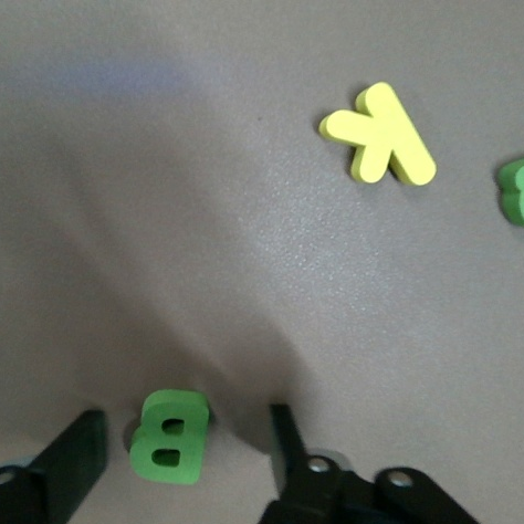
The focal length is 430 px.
Looking at the green b-shaped letter at (x=170, y=436), how wide is it? Measure in inches. Answer in JSON. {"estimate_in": 0.9}
Tell me how far into the scene the green b-shaped letter at (x=170, y=436) sits, measured from the camera. Measure in inches. Answer in JSON. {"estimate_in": 5.5}
